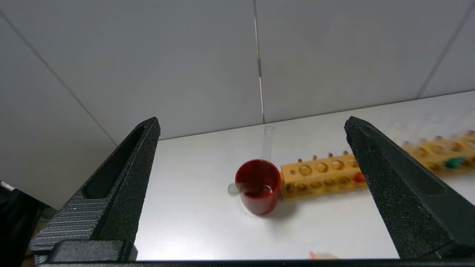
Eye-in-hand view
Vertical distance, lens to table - 48.1 centimeters
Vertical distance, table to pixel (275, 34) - 23.7 centimeters
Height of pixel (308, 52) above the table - 18.5 centimeters
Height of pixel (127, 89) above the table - 17.2 centimeters
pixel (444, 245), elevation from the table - 40.6 centimeters
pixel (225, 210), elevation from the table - 0.0 centimeters
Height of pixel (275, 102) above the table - 6.8 centimeters
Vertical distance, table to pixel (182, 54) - 23.1 centimeters
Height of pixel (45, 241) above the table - 42.4 centimeters
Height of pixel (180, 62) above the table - 21.6 centimeters
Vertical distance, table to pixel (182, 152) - 0.0 centimeters
